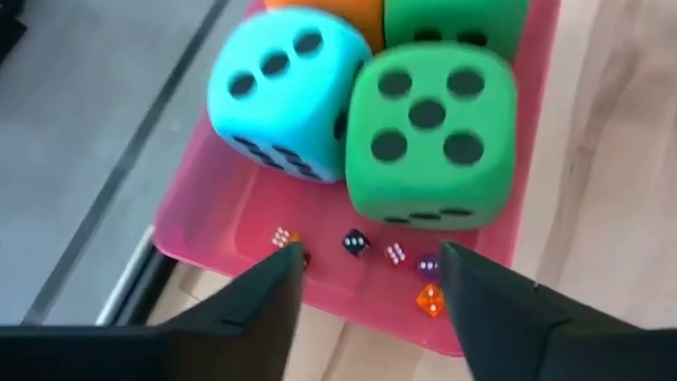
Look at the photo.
The green die seen at x=431, y=139 lies roughly 3 inches from the fingertips.
The horizontal and vertical correction to target the tiny purple die seen at x=428, y=262 is 2 inches right and 2 inches down.
The gap from the gripper tips to the orange die seen at x=431, y=296 is around 4 inches.
The remaining forward travel before the fingers are even with the tiny purple die seen at x=428, y=262 is 3 inches.
